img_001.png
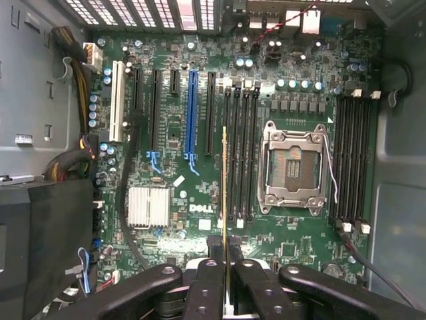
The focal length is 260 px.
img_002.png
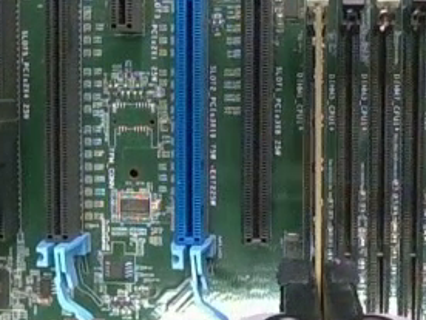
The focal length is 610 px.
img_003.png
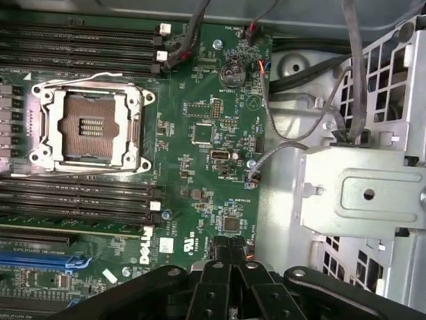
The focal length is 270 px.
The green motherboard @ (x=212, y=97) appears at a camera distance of 22.6 cm.
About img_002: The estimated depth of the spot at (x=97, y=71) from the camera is 19.8 cm.
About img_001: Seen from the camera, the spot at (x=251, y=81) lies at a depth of 27.4 cm.
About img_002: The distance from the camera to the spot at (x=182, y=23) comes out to 18.4 cm.
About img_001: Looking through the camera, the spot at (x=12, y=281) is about 17.5 cm away.
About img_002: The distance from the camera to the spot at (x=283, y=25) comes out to 18.7 cm.
